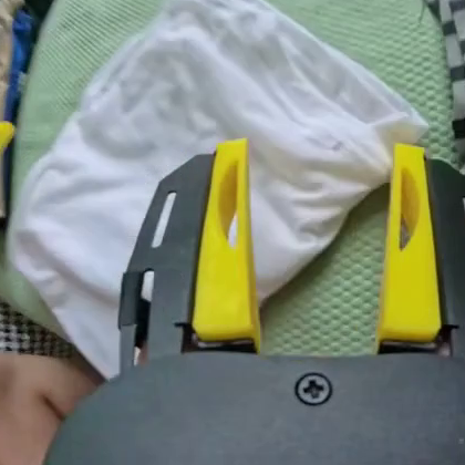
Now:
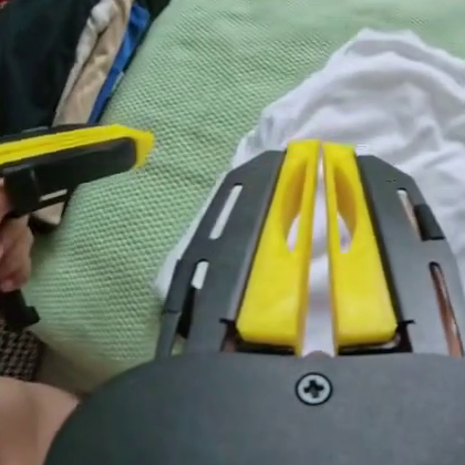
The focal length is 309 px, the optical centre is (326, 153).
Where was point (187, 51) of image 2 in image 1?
[67, 32]
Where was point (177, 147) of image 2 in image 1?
[60, 120]
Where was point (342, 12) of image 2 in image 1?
out of view
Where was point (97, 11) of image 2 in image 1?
out of view
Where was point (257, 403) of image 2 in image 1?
on the gripper
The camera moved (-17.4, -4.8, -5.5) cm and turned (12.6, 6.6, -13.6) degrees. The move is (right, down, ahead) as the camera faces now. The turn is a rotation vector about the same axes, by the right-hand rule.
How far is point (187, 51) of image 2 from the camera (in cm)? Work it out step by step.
Match in image 1: (67, 32)
Lens distortion: too large to triangulate
Depth ~ 37.9 cm
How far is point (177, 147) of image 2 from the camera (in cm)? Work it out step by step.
Match in image 1: (60, 120)
Lens distortion: too large to triangulate
Depth ~ 31.4 cm
